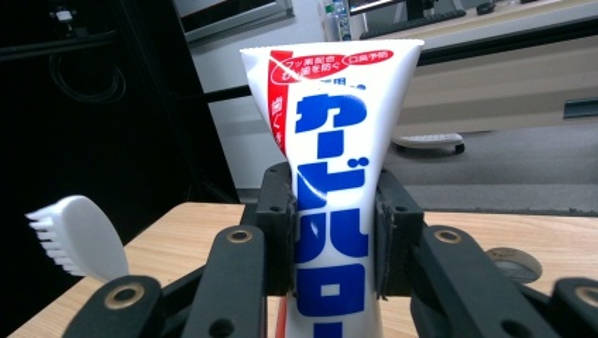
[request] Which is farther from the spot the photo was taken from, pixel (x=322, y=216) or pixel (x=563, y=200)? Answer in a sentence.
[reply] In this photo, of pixel (x=322, y=216) and pixel (x=563, y=200), the more distant one is pixel (x=563, y=200).
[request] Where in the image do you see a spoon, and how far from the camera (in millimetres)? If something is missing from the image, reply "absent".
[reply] absent
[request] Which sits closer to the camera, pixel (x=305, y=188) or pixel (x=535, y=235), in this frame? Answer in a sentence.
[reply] Looking at pixel (x=305, y=188) and pixel (x=535, y=235), the camera sits closer to pixel (x=305, y=188).
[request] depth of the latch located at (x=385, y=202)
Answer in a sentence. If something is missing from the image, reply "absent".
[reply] absent
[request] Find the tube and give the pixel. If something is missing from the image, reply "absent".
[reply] (x=332, y=211)
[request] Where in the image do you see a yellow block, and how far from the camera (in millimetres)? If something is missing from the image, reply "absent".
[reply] absent
